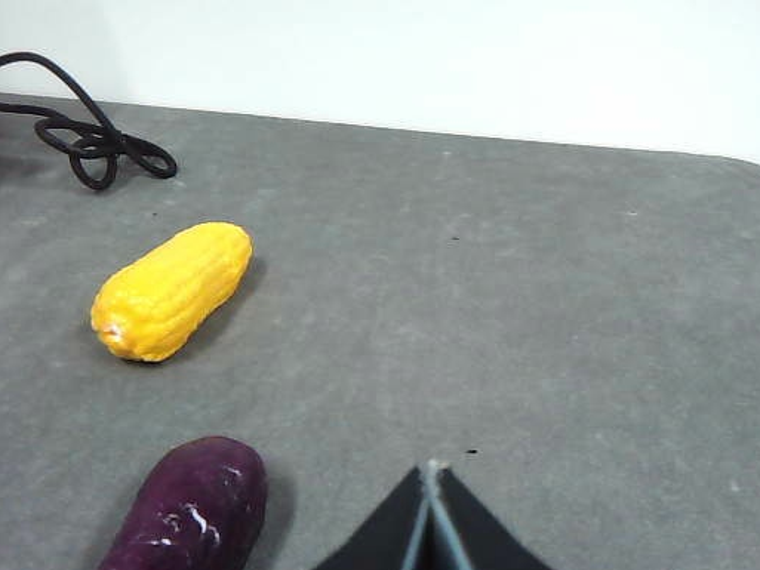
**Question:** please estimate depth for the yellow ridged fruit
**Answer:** Depth: 33.8 centimeters.

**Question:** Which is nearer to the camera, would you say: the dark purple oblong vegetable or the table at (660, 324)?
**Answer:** the dark purple oblong vegetable

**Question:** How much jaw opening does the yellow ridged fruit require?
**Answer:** About 4.4 centimeters across.

